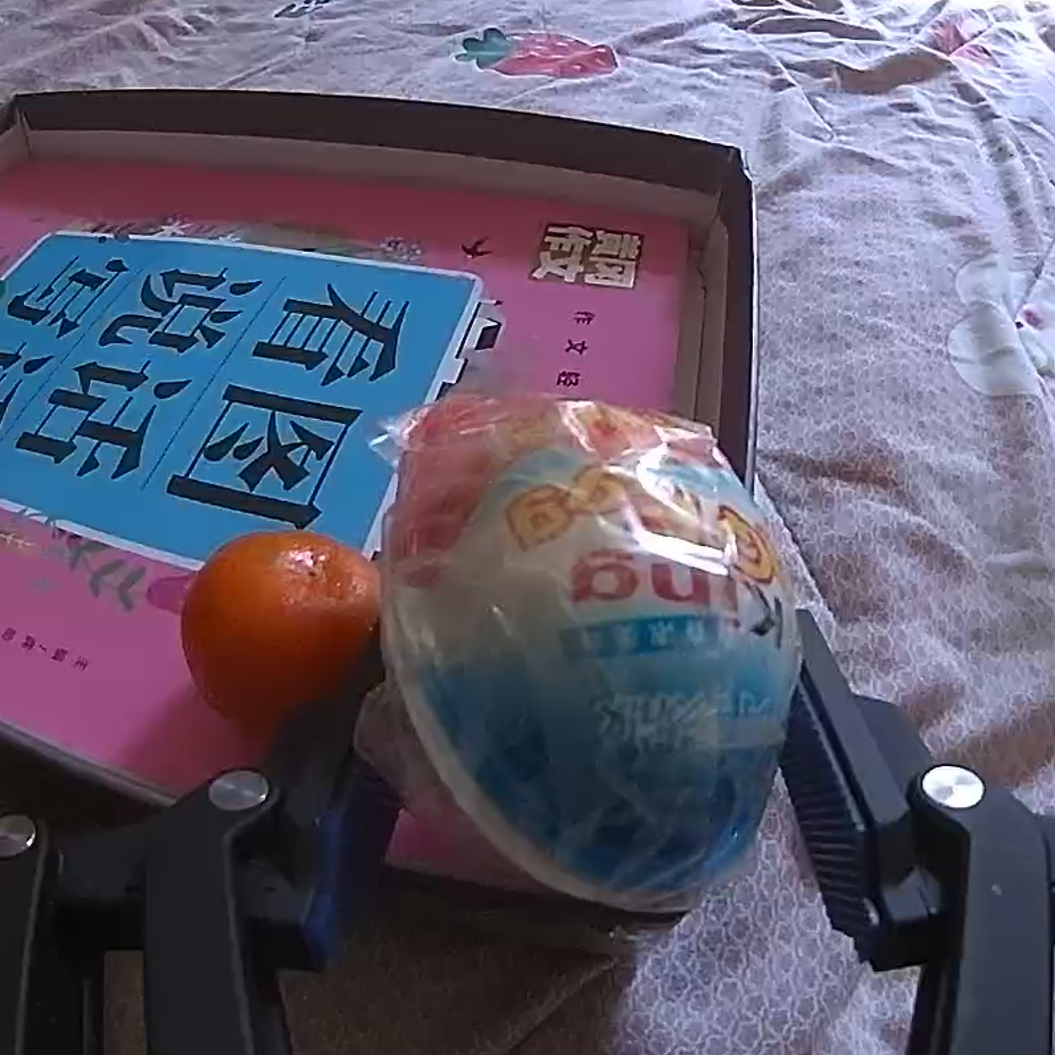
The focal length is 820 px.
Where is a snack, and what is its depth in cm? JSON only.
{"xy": [591, 652], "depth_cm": 7.9}
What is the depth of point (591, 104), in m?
0.33
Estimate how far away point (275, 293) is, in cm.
21.9
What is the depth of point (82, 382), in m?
0.19
